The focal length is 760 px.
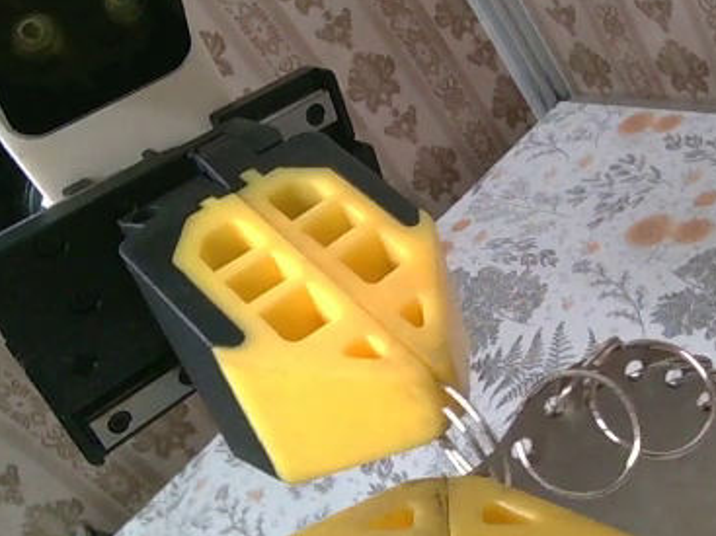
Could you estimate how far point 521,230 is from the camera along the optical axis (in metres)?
0.746

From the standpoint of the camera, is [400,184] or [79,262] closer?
[79,262]

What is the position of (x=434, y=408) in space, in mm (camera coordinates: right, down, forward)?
(13, 24, 133)

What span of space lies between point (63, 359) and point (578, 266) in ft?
1.779

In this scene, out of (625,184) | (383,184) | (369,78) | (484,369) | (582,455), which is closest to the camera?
(582,455)

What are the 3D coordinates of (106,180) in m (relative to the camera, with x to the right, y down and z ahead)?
(-0.055, -0.020, 0.174)

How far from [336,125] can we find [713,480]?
13.1 cm

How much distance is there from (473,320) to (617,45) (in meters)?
0.358

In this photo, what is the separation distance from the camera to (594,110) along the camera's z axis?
833 mm

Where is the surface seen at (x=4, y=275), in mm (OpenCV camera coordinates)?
(-71, 1, 162)

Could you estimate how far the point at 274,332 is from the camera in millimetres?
138

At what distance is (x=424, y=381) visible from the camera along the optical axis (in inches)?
5.15

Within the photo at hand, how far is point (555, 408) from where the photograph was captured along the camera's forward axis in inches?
5.07

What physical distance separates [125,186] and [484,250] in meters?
0.618

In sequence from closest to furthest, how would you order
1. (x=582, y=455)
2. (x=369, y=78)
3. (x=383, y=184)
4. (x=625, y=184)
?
(x=582, y=455) → (x=383, y=184) → (x=625, y=184) → (x=369, y=78)

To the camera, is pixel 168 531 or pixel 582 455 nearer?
pixel 582 455

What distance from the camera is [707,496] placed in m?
0.130

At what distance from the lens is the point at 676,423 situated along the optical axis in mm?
129

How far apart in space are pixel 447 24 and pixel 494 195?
220 mm

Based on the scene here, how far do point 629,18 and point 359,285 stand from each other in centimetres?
71.9

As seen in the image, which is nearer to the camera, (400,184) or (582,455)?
(582,455)

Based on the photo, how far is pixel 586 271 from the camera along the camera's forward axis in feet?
2.106

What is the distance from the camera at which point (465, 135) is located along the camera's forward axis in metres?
0.928
